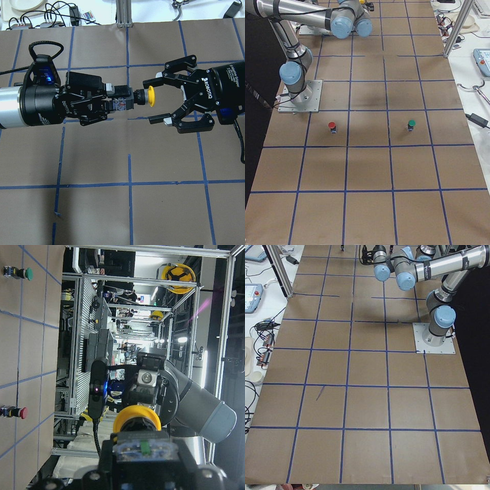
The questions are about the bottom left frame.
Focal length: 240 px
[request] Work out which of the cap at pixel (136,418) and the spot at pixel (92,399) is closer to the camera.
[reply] cap at pixel (136,418)
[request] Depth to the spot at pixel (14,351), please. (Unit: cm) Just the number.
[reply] 83.9
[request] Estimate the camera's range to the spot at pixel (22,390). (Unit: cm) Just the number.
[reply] 92.6
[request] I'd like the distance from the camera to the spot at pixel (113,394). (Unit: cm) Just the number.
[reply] 35.9
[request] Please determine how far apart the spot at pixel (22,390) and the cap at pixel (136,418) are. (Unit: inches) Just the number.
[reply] 33.6
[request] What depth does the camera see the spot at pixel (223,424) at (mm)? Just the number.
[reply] 407
